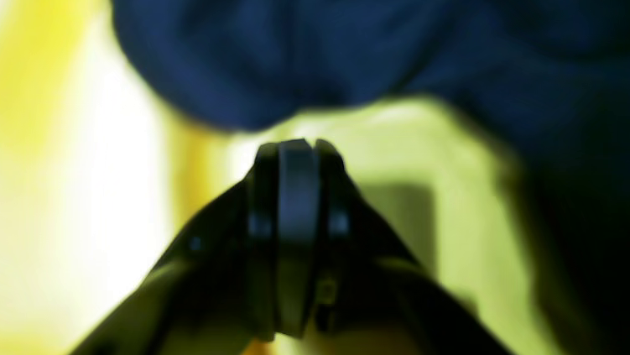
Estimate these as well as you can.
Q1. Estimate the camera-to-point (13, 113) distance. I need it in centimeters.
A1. Somewhere near 11.2 cm.

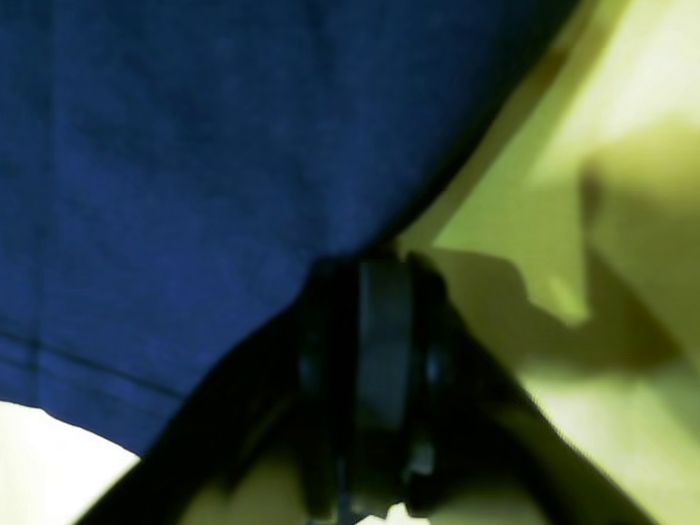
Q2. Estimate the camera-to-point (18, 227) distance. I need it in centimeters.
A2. Somewhere near 16.0 cm.

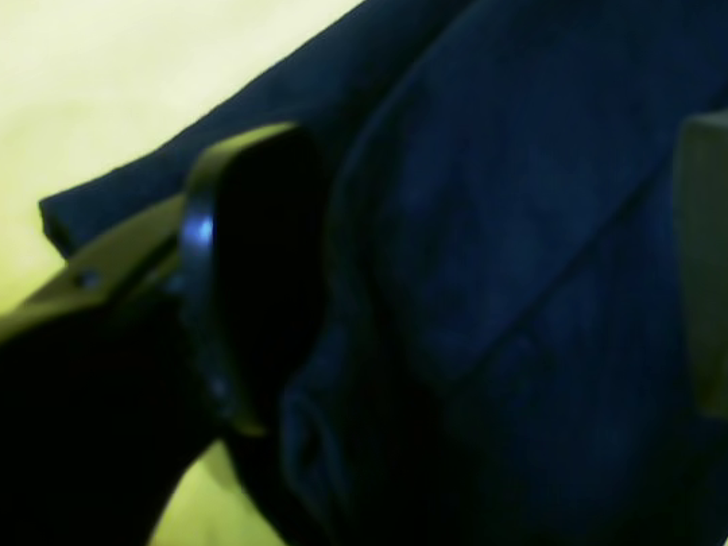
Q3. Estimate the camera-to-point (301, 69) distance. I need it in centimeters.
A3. Somewhere near 17.5 cm.

